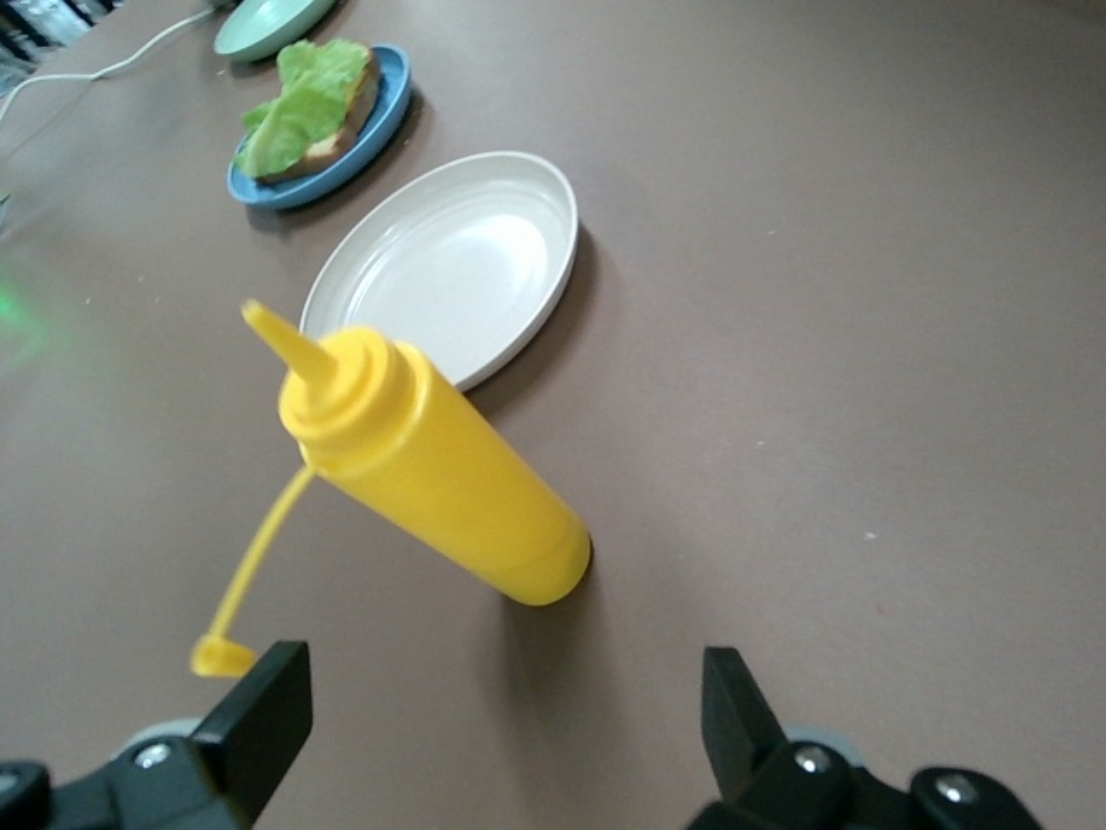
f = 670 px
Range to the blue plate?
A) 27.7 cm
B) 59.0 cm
B) 59.0 cm
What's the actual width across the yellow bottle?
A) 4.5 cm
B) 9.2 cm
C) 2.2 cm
A) 4.5 cm
